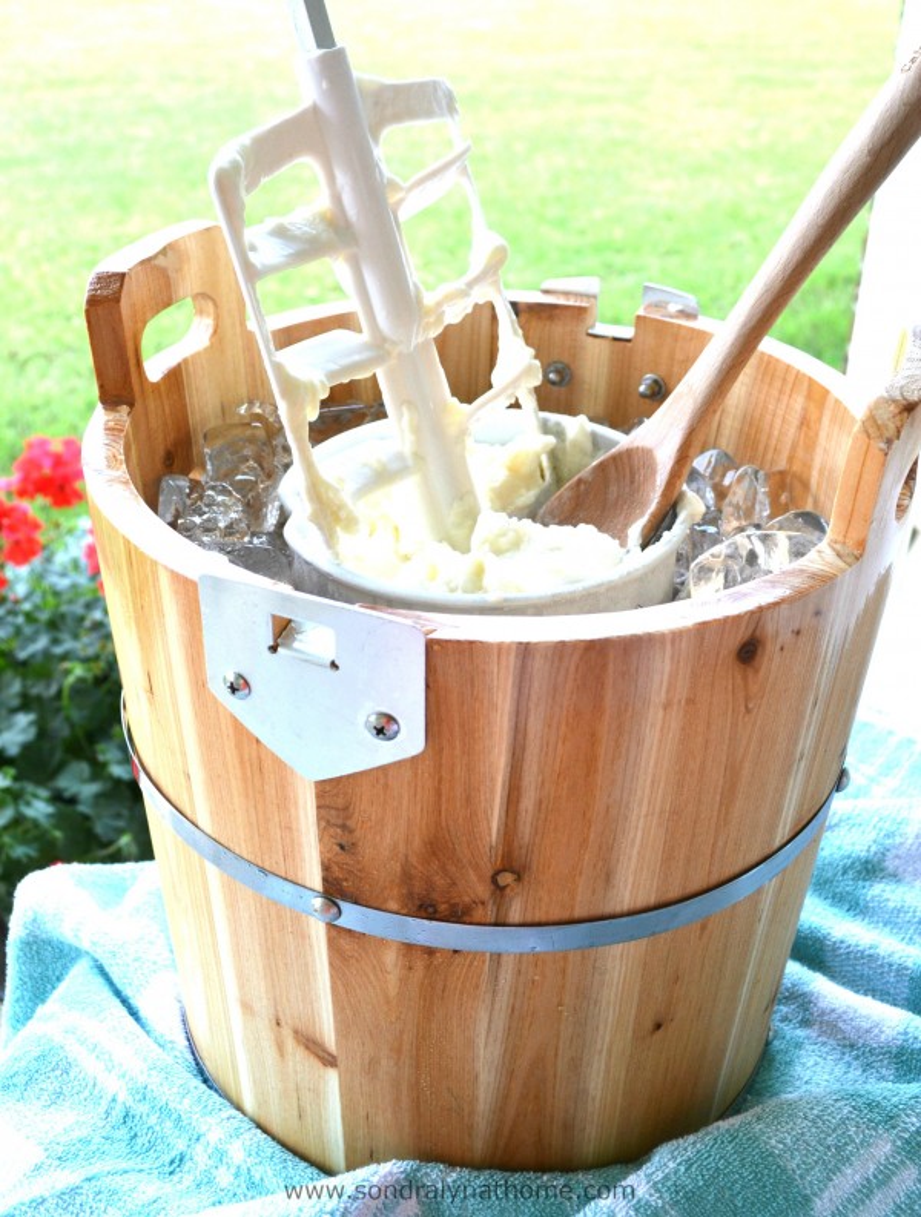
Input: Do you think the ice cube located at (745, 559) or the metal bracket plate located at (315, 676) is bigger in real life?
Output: The metal bracket plate.
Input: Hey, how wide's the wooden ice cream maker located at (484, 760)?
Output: 248 millimeters.
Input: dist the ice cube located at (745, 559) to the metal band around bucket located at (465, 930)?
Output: 164 millimeters.
